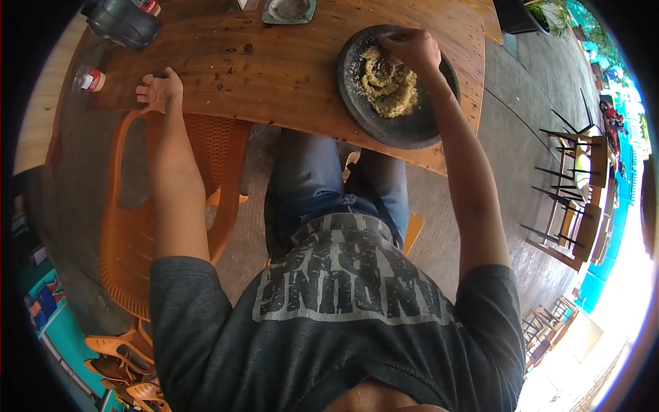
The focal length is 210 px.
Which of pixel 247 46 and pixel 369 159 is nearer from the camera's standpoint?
pixel 247 46

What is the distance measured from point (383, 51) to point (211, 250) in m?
0.591

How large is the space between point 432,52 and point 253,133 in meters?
0.819

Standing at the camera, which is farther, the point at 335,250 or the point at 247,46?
the point at 247,46

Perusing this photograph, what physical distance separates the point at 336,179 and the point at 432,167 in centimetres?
22.1

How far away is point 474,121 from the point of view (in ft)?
1.314

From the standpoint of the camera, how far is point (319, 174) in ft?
1.515

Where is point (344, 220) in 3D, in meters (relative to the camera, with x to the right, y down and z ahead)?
(0.020, 0.024, 0.397)

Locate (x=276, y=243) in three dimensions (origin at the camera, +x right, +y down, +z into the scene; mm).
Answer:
(-117, 73, 413)

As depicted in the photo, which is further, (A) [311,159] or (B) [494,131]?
(B) [494,131]

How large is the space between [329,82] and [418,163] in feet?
0.811

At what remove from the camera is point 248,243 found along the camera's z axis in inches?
38.52

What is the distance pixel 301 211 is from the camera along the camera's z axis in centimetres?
44.6

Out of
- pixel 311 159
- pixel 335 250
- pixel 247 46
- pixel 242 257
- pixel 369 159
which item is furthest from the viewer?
pixel 242 257

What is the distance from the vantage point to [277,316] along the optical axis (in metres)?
0.165

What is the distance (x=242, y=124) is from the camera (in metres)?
0.463

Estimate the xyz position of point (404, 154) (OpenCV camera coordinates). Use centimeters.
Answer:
(14.3, -10.7, 40.3)

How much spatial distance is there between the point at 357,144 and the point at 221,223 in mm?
381

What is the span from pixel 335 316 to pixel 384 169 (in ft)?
1.344

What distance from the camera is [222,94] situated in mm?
321

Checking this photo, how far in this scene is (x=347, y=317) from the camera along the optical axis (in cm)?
17.6

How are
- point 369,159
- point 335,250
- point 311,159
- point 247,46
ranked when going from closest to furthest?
point 335,250, point 247,46, point 311,159, point 369,159

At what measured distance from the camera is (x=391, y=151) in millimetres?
398
